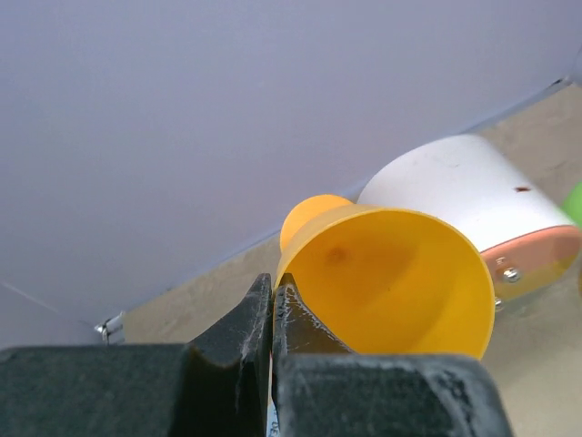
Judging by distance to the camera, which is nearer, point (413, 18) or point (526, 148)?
point (413, 18)

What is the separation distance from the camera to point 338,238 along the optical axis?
190mm

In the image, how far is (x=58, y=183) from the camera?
47.8 centimetres

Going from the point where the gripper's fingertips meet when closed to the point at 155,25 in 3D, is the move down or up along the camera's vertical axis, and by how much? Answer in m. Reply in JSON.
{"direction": "up", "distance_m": 0.251}

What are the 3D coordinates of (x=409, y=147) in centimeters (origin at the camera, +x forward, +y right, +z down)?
(75.0, 24.3, -15.8)

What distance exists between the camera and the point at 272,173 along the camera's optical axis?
634mm

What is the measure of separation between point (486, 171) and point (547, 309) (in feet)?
0.940

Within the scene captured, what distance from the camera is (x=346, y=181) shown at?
2.415 ft

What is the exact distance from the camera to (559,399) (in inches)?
18.67

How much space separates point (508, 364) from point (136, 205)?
61.0 cm

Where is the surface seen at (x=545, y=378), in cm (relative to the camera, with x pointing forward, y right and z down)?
(49.1, 35.1, 22.0)

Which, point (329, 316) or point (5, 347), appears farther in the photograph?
point (5, 347)

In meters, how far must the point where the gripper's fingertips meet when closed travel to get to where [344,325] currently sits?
0.059

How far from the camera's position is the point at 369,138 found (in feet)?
2.233

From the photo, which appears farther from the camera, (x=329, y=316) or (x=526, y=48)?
(x=526, y=48)

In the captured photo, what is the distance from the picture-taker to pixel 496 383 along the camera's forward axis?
500mm

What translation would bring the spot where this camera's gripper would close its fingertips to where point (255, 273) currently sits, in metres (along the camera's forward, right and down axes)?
(0.542, -0.069, 0.076)

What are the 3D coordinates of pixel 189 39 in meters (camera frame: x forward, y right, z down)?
(0.430, -0.130, -0.223)

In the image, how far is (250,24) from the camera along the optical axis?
448mm

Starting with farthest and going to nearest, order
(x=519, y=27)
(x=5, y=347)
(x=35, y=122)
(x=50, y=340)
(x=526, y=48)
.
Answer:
(x=526, y=48) > (x=519, y=27) > (x=50, y=340) > (x=5, y=347) > (x=35, y=122)

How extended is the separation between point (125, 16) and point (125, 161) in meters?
0.189

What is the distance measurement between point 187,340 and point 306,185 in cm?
36.3

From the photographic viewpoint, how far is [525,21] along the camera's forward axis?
0.649 m

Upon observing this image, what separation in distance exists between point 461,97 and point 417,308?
0.677 meters

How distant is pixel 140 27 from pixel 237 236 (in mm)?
399

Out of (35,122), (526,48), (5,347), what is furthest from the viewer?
(526,48)

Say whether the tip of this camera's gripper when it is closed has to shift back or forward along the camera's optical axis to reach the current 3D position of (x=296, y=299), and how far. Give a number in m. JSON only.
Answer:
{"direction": "back", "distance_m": 0.037}
